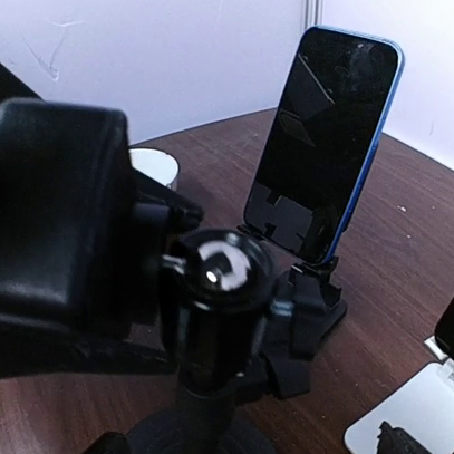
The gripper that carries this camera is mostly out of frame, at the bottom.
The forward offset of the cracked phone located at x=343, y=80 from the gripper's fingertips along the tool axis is 16 cm.
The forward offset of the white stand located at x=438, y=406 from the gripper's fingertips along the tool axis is 12 cm.
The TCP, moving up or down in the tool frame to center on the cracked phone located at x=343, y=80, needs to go 10 cm up.
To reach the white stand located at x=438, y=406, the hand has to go right.
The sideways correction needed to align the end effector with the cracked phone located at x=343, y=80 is 5 cm to the right.
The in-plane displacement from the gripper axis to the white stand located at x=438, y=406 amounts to 14 cm to the right and 12 cm down.
